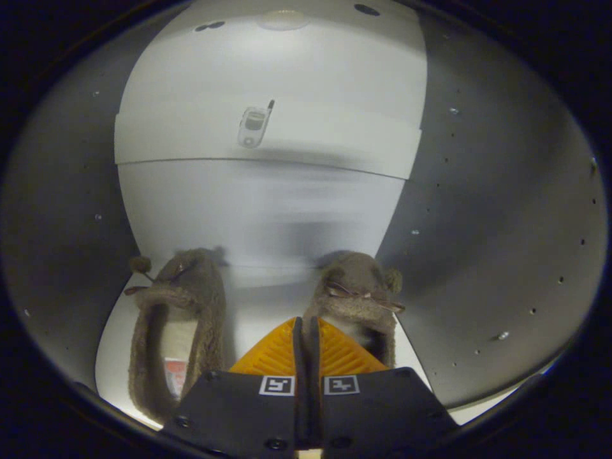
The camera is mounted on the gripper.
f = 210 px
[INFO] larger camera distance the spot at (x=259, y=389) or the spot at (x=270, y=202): spot at (x=270, y=202)
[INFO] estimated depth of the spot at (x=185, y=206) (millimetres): 214
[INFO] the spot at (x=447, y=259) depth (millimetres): 145
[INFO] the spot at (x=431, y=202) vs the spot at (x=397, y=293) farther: spot at (x=397, y=293)
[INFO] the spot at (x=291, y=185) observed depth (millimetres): 219
